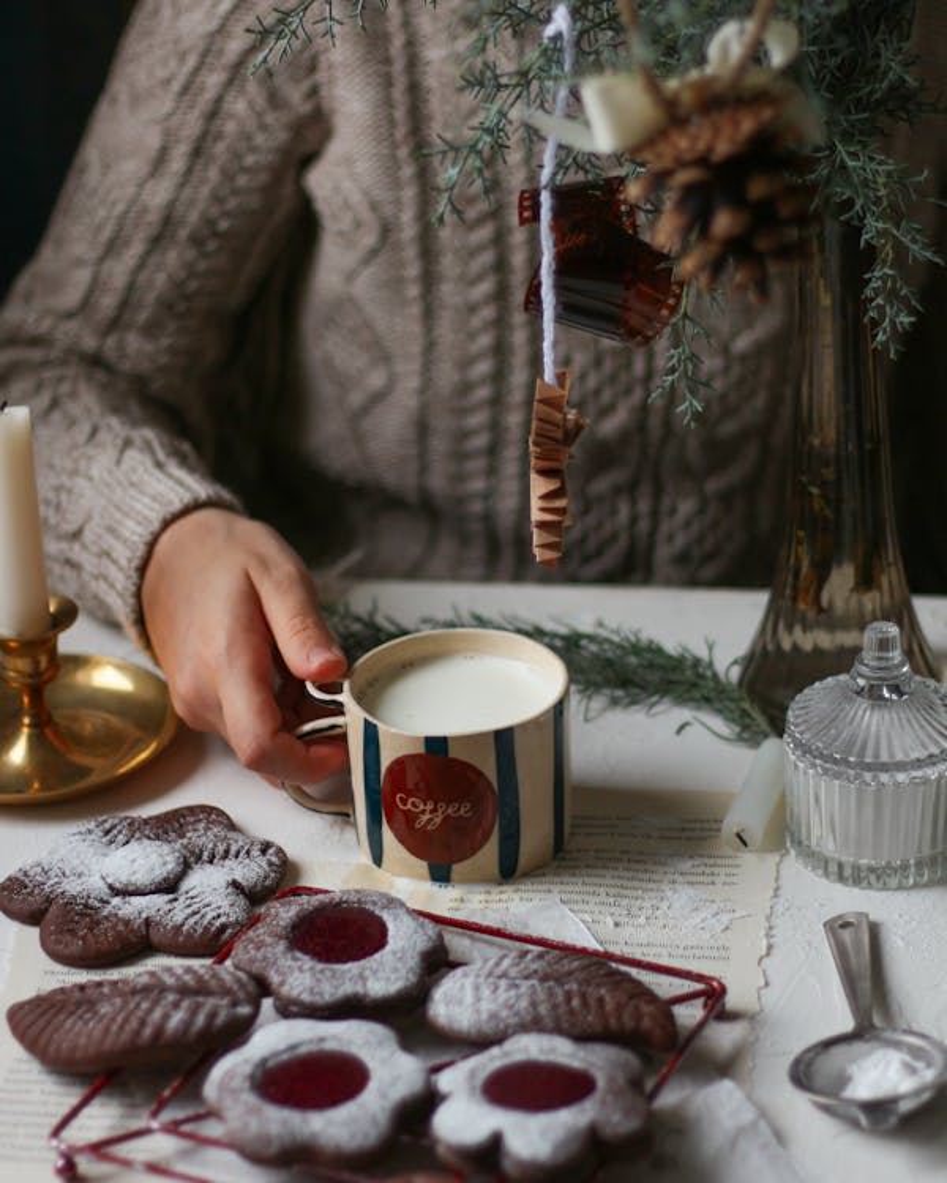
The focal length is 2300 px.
est. distance the cedar sprig seen at <597, 668> to the ceramic mug seen at <455, 754>:
0.190 m.
camera range to the glass vase seen at <835, 499>:
0.898 m.
measured depth of the chocolate cookie seen at <136, 1019>:
0.750 m.
depth of the spot at pixel <619, 295>:
0.806 m.
distance the spot at pixel <324, 522> to the glass vase seen at <835, 499>:
0.479 m.
